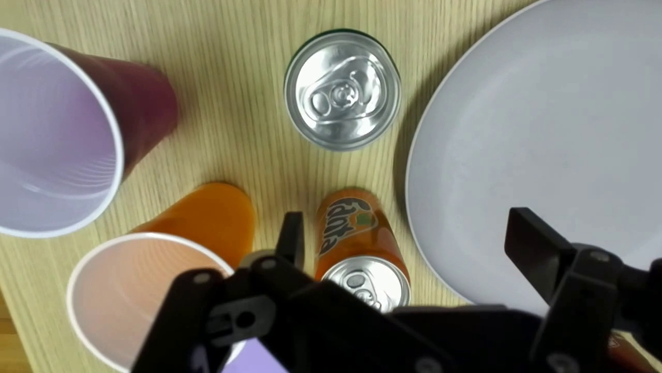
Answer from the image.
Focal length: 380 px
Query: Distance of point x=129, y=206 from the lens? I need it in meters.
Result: 0.305 meters.
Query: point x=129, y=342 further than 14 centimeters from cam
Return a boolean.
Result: True
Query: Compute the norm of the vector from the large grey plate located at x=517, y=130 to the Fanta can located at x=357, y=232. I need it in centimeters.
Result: 15.8 centimeters.
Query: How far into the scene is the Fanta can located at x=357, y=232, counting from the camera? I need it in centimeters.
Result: 22.3 centimeters.
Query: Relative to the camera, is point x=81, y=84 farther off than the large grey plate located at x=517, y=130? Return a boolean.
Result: False
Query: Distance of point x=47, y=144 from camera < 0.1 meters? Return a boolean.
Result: False
